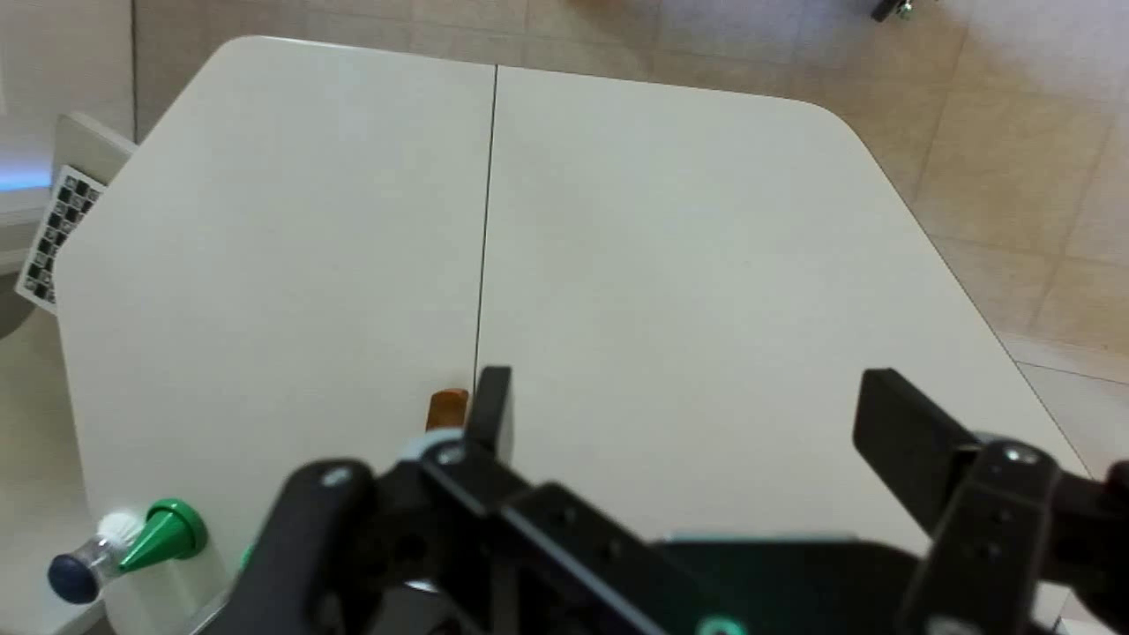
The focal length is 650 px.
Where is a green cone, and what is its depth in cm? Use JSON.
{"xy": [174, 534], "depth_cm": 66.1}
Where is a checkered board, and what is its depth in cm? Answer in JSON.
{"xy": [76, 190], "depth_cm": 87.8}
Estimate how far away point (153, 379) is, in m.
0.64
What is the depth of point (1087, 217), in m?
0.97
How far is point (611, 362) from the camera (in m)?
0.50
